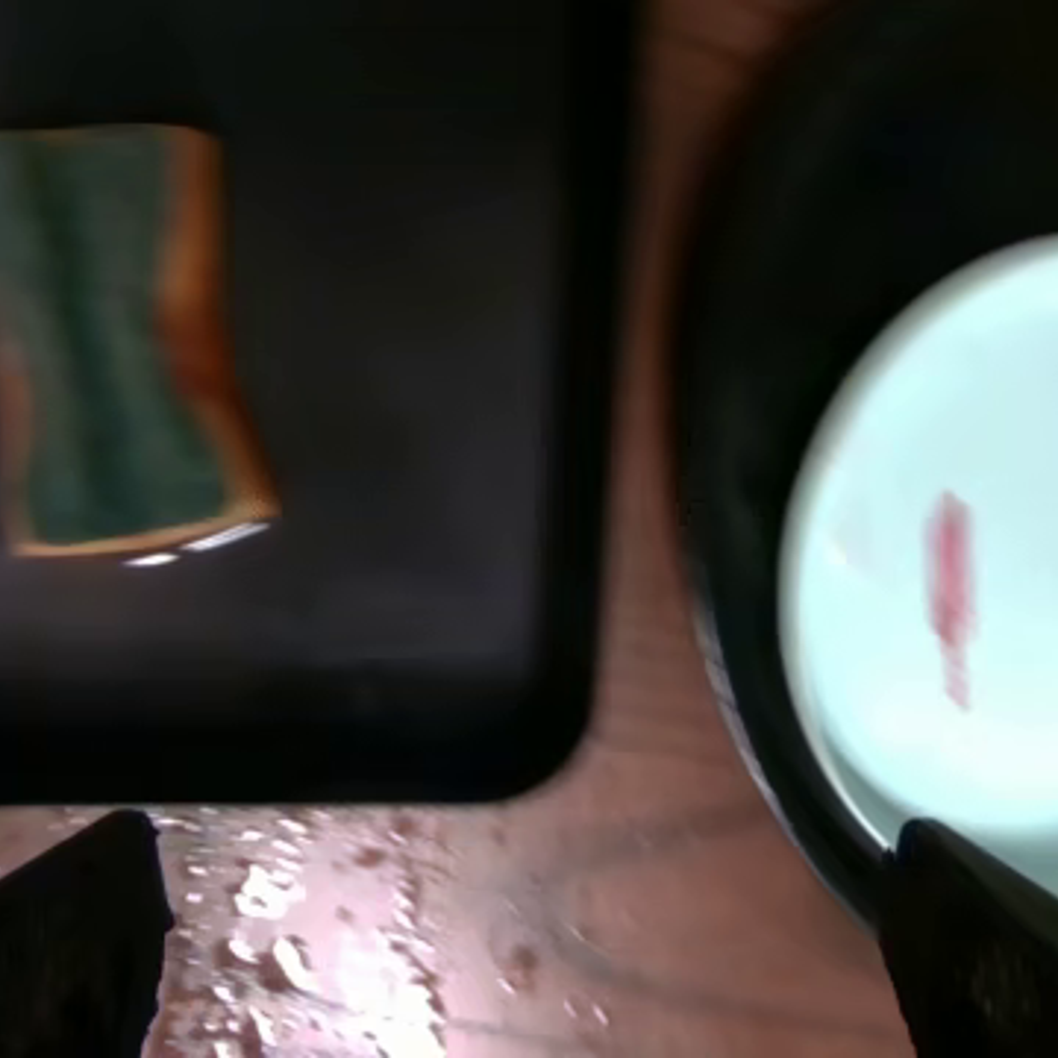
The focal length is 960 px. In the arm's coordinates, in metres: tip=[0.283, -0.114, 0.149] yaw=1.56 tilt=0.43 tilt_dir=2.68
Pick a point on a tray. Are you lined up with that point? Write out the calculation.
Tray: at (351, 659)
Spot straight below the gripper: (404, 615)
Gap right in the picture ≈ -0.014 m
Gap up in the picture ≈ -0.011 m
Picture right, in the arm's axes = (cos(yaw), sin(yaw)) = (cos(1.56), sin(1.56)) = (0.011, 1.000)
Picture up, in the arm's axes = (-sin(yaw), cos(yaw)) = (-1.000, 0.011)
Move = gap right * picture right + gap up * picture up = -0.014 * (0.011, 1.000) + (-0.011) * (-1.000, 0.011) = (0.011, -0.014) m
Target = tip + move = (0.283, -0.114) + (0.011, -0.014) = (0.294, -0.128) m
Distance to move = sqrt(0.011^2 + (-0.014)^2) = 0.018 m
Lined up (within 0.02 m)? 0.018 < 0.02, so yes
